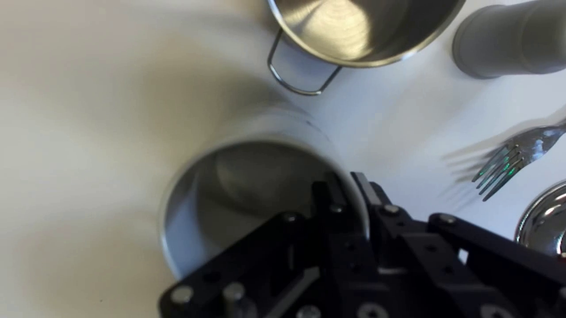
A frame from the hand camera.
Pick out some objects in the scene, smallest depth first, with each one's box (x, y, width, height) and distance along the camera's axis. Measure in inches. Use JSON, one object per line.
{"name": "gray pepper mill", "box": [452, 0, 114, 79], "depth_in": 6.2}
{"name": "stainless steel pot", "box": [268, 0, 197, 95], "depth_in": 8.5}
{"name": "metal fork", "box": [472, 122, 94, 79], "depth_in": 9.1}
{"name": "shiny metal bowl", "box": [515, 180, 51, 76], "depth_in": 9.6}

